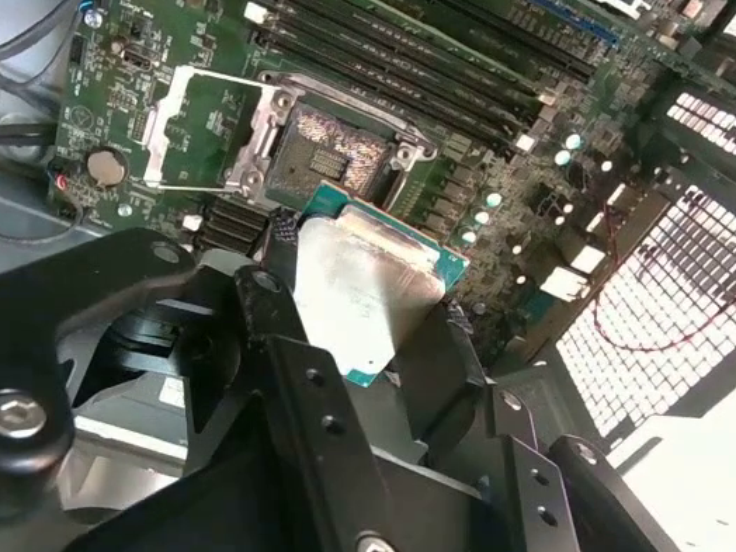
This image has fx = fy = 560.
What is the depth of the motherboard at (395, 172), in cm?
30.8
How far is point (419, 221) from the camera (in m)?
0.327
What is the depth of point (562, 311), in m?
0.335
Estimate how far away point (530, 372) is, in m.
0.328
